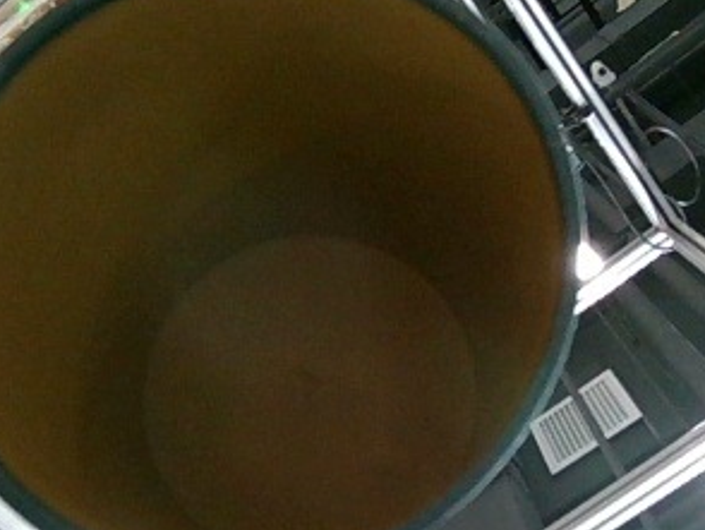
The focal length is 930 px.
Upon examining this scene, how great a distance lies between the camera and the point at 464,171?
0.119m

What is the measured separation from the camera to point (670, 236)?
1741 mm

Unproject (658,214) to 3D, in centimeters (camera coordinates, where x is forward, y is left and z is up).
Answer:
(174.1, -57.4, 9.4)

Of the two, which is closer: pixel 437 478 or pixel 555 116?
pixel 555 116

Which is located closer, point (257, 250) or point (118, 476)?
point (118, 476)

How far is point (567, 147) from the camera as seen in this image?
0.099m

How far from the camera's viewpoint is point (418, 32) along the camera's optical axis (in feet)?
0.342

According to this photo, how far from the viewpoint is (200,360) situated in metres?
0.140

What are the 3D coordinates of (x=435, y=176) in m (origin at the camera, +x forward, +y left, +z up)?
(0.124, -0.011, 0.012)

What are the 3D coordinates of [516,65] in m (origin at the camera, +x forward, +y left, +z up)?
(0.100, -0.018, 0.021)

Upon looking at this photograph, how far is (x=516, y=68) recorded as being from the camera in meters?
0.100

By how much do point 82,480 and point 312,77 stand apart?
0.055 meters

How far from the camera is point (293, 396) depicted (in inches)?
5.42

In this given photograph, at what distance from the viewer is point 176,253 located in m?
0.136

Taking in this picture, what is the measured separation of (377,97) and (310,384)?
0.045 meters

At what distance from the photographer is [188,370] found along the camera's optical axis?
14.0 cm

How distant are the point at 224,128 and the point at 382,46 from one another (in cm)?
2.5

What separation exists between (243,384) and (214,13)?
5.7 centimetres

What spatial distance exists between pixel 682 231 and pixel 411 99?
172.2 cm

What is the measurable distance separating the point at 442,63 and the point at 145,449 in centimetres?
7.0

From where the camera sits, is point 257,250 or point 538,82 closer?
point 538,82
